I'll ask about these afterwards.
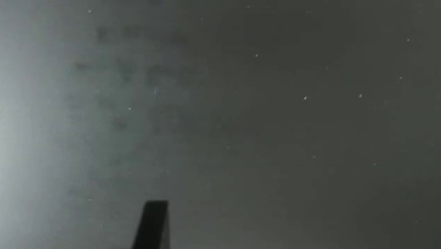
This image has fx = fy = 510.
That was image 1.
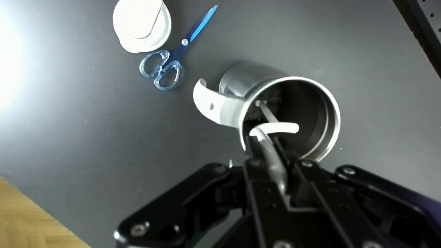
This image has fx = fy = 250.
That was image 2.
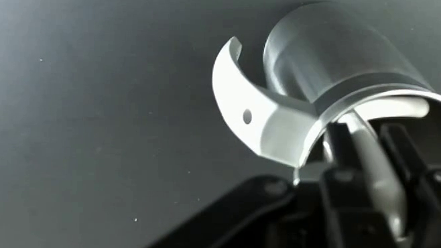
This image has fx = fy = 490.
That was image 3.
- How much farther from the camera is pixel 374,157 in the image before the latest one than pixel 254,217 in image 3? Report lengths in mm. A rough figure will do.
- 376 millimeters
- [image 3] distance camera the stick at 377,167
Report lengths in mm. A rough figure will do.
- around 139 millimeters
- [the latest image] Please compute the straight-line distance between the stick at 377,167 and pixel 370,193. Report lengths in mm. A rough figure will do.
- around 19 millimeters
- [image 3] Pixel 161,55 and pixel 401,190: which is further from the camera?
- pixel 161,55
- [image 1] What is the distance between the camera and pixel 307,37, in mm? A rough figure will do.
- around 425 millimeters
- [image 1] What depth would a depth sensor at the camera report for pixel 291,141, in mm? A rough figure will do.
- around 470 millimeters
